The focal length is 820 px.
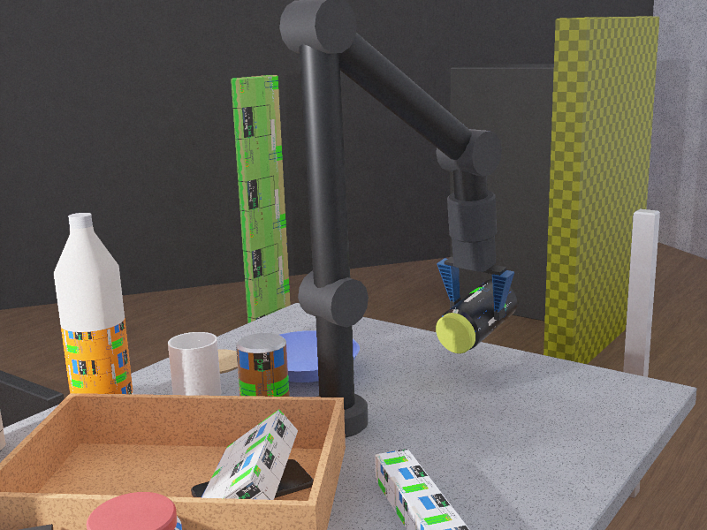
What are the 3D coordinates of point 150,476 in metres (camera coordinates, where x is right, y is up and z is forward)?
(-0.260, -0.272, 1.056)

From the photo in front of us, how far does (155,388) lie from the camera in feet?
4.358

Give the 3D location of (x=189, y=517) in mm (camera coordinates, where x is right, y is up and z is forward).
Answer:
(-173, -266, 868)

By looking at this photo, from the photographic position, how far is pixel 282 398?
3.609ft

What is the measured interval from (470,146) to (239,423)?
1.673 ft

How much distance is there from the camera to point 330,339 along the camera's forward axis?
1.122 metres

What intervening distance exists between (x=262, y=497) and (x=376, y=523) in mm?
146

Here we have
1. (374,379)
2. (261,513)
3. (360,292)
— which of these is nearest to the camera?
(261,513)

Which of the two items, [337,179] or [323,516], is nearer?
[323,516]

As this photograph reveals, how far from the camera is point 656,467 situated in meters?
2.294

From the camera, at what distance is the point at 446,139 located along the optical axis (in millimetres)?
1174

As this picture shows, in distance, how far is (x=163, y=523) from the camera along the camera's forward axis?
2.433 ft

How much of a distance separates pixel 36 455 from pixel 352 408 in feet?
1.363

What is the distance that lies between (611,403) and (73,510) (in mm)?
767

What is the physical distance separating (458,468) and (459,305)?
1.052 ft

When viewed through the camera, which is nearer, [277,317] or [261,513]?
[261,513]

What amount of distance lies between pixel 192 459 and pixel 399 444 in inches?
10.96

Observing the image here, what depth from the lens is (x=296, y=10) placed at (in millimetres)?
1014

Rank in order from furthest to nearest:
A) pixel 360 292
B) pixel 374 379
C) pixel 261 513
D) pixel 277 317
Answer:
pixel 277 317 > pixel 374 379 > pixel 360 292 > pixel 261 513

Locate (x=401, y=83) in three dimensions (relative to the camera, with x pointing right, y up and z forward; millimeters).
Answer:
(64, 242, 1097)

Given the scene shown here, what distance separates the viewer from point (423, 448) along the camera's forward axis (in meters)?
1.112

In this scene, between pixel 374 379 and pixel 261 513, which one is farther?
pixel 374 379

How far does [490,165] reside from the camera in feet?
3.994
